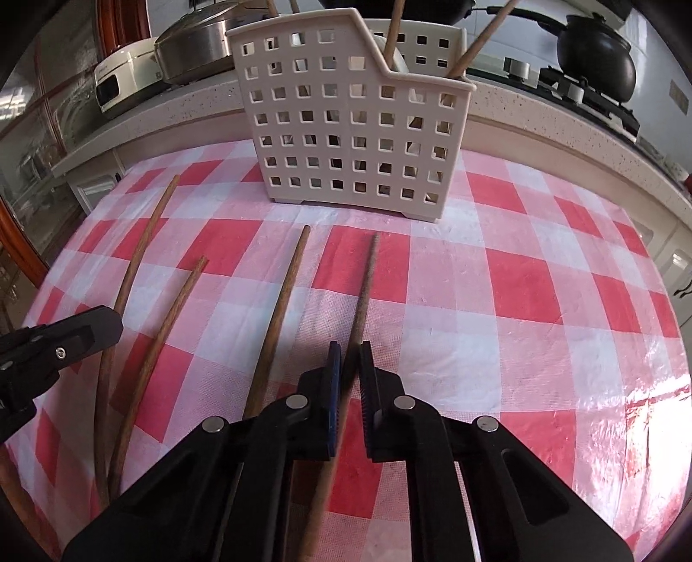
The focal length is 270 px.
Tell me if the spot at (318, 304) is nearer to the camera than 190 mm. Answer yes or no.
yes
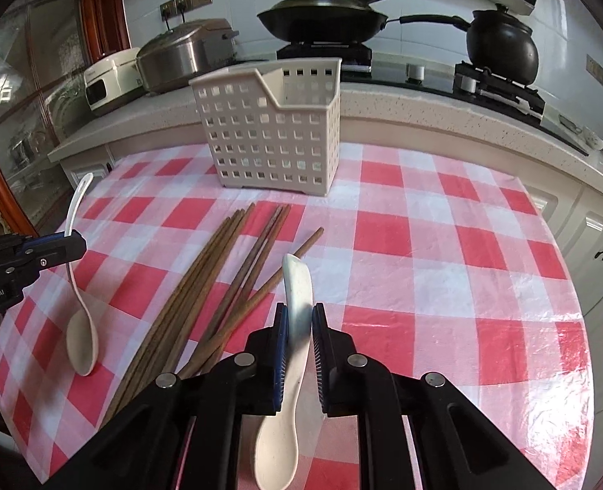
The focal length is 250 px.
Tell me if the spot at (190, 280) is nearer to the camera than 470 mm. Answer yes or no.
yes
